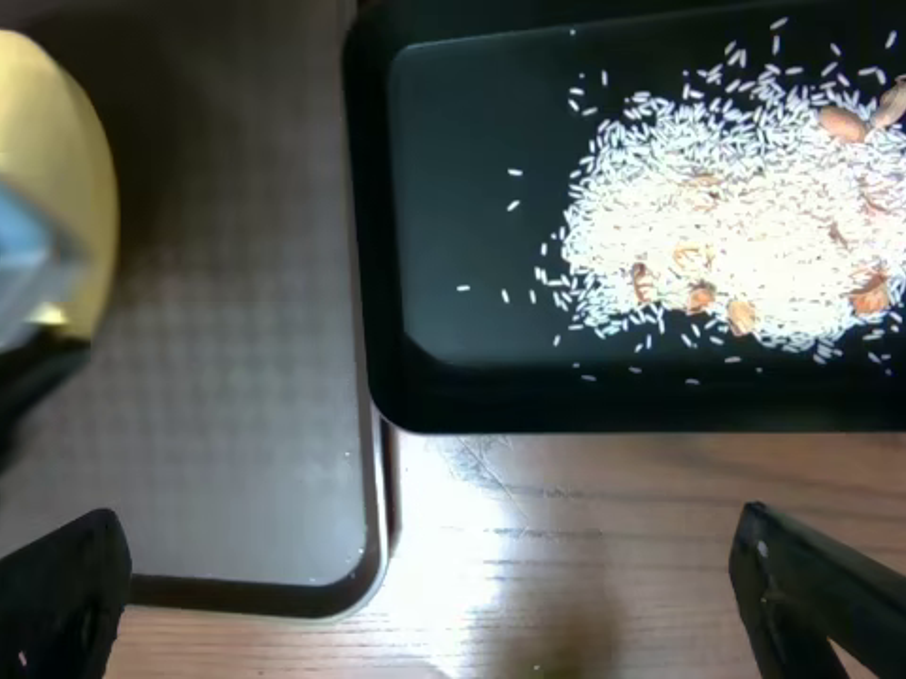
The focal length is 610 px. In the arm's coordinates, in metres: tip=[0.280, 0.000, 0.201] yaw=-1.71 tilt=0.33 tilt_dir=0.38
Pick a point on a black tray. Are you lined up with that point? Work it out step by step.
Black tray: pixel (463, 68)
Going straight down, the gripper lands at: (491, 346)
Offset right in the picture ≈ -0.014 m
Offset up in the picture ≈ 0.130 m
Picture right, in the arm's axes = (cos(yaw), sin(yaw)) = (cos(-1.71), sin(-1.71)) = (-0.139, -0.990)
Picture up, in the arm's axes = (-sin(yaw), cos(yaw)) = (0.990, -0.139)
Move = offset right * picture right + offset up * picture up = -0.014 * (-0.139, -0.990) + 0.130 * (0.990, -0.139) = (0.131, -0.004) m
Goal = tip + move = (0.280, 0.000) + (0.131, -0.004) = (0.411, -0.004) m
Length of the move = sqrt(0.131^2 + (-0.004)^2) = 0.131 m
Lined up (within 0.02 m)? 0.131 >= 0.02, so no
